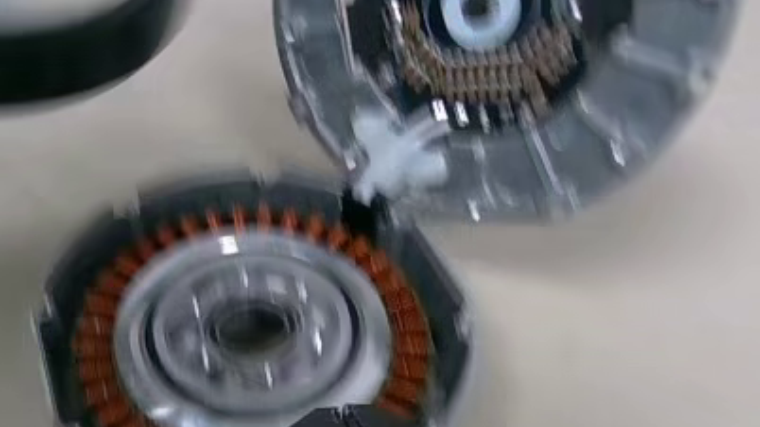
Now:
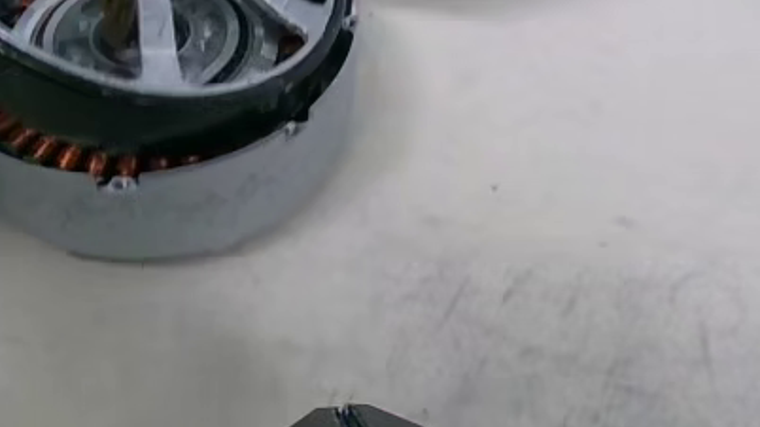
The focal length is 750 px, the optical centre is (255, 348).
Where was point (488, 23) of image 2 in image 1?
[591, 273]
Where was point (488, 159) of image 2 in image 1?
[600, 423]
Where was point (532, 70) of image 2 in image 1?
[637, 326]
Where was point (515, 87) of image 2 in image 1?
[621, 344]
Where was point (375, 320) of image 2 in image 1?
out of view
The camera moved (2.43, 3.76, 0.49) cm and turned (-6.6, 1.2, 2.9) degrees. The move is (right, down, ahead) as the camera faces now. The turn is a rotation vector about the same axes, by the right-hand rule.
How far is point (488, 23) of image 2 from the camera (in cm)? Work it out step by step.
Match in image 1: (591, 273)
Lens distortion: small
Without the rotation = (591, 273) rotated by (6.6, -1.2, -2.9) degrees = (572, 169)
Disparity in y = 169 − 23 = 146 px
Pixels from centre = 169 − 348 = -179 px
Depth = (focal length × move down − pixels from centre × move ahead) / disparity = (750 × 3.76 − (-179) × 0.49) / 146 = (2820 − (-87.71)) / 146 = 2907.71 / 146 = 19.9 cm
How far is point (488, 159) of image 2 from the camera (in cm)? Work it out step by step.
Match in image 1: (600, 423)
Lens distortion: small
Without the rotation = (600, 423) rotated by (6.6, -1.2, -2.9) degrees = (581, 319)
Disparity in y = 319 − 159 = 160 px
Pixels from centre = 319 − 348 = -29 px
Depth = (focal length × move down − pixels from centre × move ahead) / disparity = (750 × 3.76 − (-29) × 0.49) / 160 = (2820 − (-14.21)) / 160 = 2834.21 / 160 = 17.7 cm
